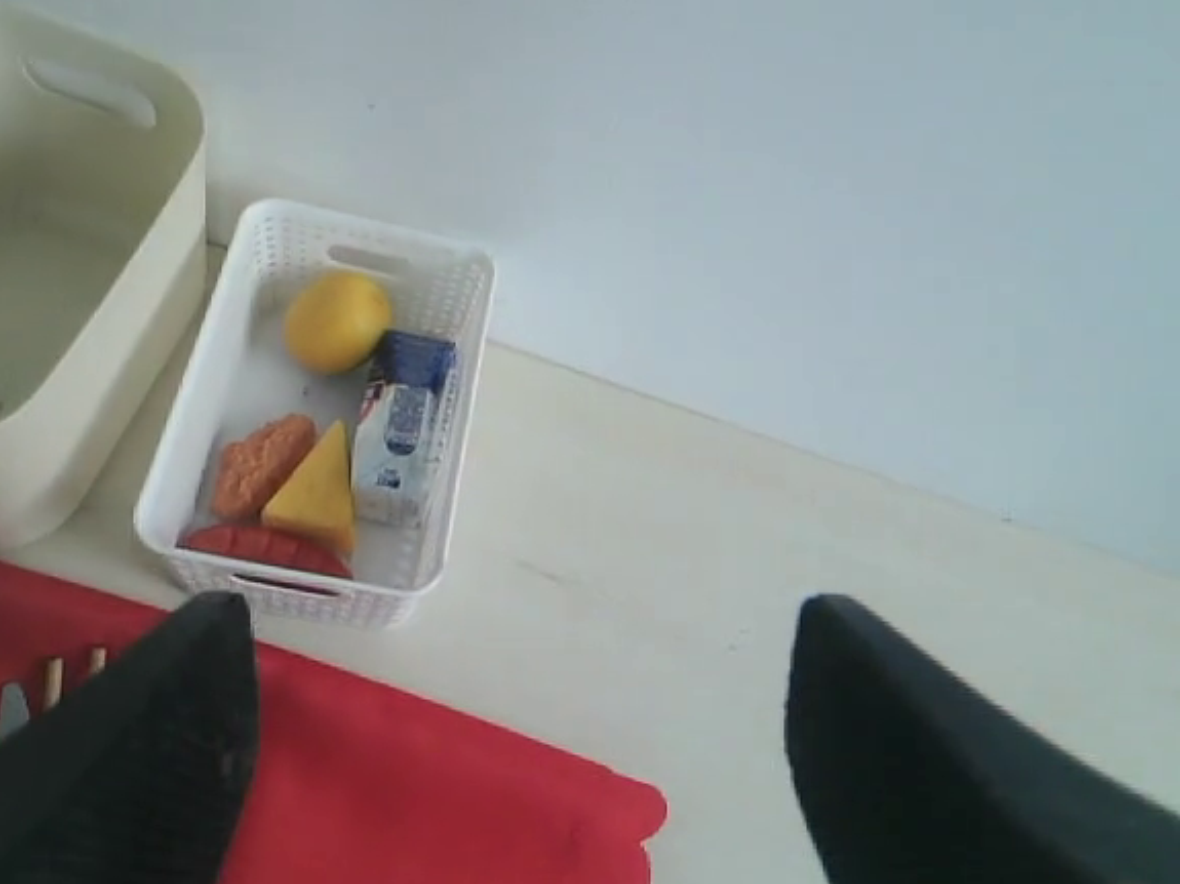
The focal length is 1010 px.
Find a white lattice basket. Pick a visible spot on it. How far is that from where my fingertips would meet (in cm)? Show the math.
Where the fingertips would meet: at (531, 668), depth ≈ 12.0 cm
White lattice basket: at (243, 382), depth ≈ 60.3 cm
Forward = object depth - fingertip depth = 60.3 - 12.0 = 48.3 cm
Right of the fingertips ≈ -16.6 cm
Down from the fingertips ≈ -3.5 cm
Total distance = sqrt(forward^2 + right^2 + down^2) = sqrt(48.3^2 + (-16.6)^2 + (-3.5)^2) = 51.2 cm
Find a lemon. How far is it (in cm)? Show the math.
Pixel: (339, 316)
Opposite edges: (299, 360), (376, 283)
Size in pixels = sqrt((376 - 299)^2 + (360 - 283)^2) = 109 px
Real size ≈ 6.4 cm
Distance from the camera = focal length * real size / size in pixels = 1010 * 6.4 / 109 = 59.3 cm
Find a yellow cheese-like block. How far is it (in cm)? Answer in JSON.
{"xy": [310, 505], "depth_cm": 54.4}
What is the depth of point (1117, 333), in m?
0.49
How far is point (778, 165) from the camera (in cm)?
46.8
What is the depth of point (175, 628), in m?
0.10
